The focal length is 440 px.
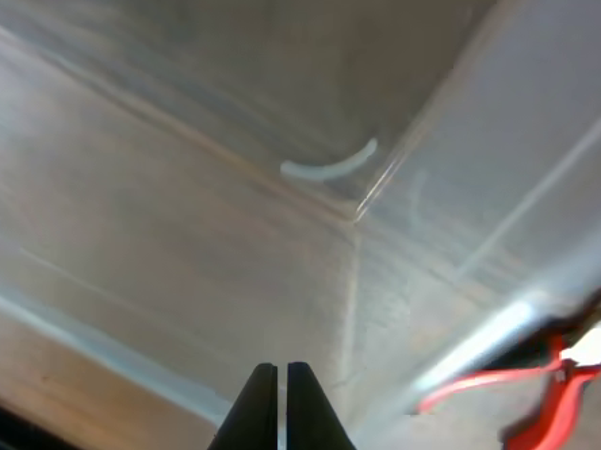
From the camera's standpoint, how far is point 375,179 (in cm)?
17.5

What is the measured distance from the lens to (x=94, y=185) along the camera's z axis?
207 mm

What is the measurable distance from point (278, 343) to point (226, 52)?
15.0 cm

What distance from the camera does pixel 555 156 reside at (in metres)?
0.157

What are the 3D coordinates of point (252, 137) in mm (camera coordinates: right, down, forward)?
(-20, -36, 177)

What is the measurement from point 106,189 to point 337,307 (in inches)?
4.93

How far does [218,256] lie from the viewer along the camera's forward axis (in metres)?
0.213

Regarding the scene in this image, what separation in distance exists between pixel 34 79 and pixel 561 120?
20.7 cm

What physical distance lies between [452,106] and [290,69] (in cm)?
5.9

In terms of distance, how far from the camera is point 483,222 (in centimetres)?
17.5

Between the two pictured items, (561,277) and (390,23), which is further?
(561,277)

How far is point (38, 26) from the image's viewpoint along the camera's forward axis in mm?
170

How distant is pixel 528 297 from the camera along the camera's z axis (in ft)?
0.619

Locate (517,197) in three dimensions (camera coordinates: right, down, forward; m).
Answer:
(0.080, -0.010, 0.167)

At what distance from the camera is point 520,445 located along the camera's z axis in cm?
22.9

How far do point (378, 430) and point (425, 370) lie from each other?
0.059m

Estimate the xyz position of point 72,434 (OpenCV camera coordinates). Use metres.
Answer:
(-0.187, 0.172, 0.348)

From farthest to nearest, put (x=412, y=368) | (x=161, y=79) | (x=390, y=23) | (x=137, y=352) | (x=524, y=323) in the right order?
(x=137, y=352)
(x=412, y=368)
(x=524, y=323)
(x=161, y=79)
(x=390, y=23)

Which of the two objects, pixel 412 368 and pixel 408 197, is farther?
pixel 412 368

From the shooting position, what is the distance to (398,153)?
6.60 inches

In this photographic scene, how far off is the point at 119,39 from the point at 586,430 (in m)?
0.278

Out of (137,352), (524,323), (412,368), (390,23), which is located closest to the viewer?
(390,23)

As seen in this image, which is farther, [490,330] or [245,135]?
[490,330]
